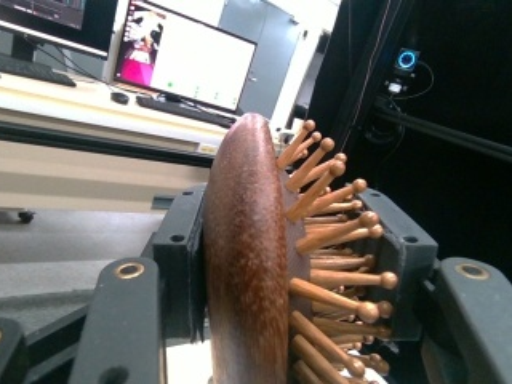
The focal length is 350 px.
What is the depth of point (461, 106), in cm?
115.5
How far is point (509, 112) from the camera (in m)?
1.03
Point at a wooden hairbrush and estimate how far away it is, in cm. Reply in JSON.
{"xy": [276, 228], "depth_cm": 7.5}
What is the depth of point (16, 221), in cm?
166.1
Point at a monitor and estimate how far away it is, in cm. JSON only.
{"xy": [183, 60], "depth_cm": 158.3}
